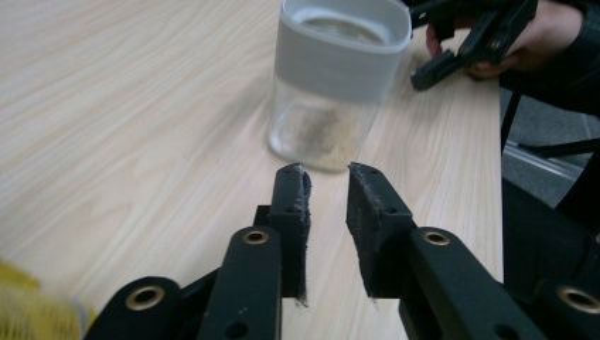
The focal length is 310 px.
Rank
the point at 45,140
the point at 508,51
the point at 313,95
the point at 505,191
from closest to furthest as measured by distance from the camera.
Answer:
the point at 313,95, the point at 45,140, the point at 508,51, the point at 505,191

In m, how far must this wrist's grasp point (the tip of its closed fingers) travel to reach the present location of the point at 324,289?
0.089

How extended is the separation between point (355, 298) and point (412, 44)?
1.087 ft

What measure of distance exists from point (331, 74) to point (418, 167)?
4.98 inches

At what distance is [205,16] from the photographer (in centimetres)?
35.3

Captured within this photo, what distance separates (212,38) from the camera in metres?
0.326

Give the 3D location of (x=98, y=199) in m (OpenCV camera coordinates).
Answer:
(-0.126, 0.018, 0.191)

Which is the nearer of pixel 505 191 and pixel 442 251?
pixel 442 251

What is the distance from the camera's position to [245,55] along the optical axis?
1.033ft

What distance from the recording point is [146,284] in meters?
0.059

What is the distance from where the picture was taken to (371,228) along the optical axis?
0.081m

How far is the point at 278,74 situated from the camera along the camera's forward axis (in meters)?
0.189

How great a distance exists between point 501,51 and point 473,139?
0.260ft

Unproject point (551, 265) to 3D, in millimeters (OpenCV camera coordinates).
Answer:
(257, 98, 312)

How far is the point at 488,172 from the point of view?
0.262m

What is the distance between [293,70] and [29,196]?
6.96 inches

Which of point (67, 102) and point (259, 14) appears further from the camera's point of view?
point (259, 14)

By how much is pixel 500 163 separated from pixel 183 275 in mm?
271

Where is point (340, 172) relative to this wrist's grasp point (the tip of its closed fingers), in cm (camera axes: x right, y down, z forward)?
(2.1, -0.6, 12.2)

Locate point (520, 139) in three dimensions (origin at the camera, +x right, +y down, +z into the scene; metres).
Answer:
(0.952, -0.133, 1.320)

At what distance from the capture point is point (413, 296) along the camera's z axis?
0.072m

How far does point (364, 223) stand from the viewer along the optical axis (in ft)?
0.288

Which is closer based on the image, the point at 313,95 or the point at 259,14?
the point at 313,95

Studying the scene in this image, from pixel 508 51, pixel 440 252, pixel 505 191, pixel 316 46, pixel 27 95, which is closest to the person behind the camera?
pixel 440 252

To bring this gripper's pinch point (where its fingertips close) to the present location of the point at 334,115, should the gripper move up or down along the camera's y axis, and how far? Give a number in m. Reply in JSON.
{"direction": "up", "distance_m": 0.041}

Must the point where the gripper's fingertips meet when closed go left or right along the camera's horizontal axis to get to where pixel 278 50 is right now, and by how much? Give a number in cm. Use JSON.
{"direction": "left", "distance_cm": 2.3}

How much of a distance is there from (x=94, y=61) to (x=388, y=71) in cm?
25.9
